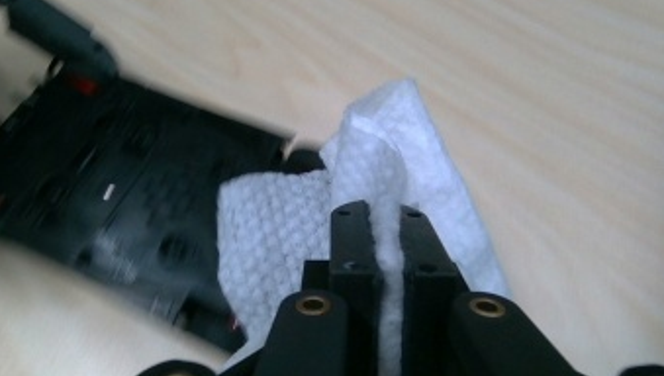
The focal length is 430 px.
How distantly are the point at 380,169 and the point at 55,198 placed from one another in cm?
9.9

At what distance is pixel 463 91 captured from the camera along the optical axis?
191mm

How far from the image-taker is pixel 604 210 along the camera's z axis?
15.4 cm

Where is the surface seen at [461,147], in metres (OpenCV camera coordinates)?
(0.052, -0.016, 0.174)

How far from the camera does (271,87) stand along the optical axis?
199 millimetres

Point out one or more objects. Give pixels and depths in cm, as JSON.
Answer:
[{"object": "folded white wipe", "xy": [271, 235], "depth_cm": 9.7}]

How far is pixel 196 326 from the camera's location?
3.94 inches

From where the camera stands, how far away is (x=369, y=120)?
99mm

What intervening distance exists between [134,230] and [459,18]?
0.608 feet

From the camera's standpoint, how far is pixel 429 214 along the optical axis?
0.101 meters

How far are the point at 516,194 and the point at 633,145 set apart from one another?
0.185 ft

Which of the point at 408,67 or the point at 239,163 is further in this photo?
the point at 408,67

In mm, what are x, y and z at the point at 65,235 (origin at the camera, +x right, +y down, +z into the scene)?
(-77, 14, 122)

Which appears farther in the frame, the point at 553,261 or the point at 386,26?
the point at 386,26

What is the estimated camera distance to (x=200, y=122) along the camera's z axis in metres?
0.140

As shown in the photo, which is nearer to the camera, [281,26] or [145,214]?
[145,214]

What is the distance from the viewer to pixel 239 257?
0.318 feet

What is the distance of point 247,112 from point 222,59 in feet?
0.131
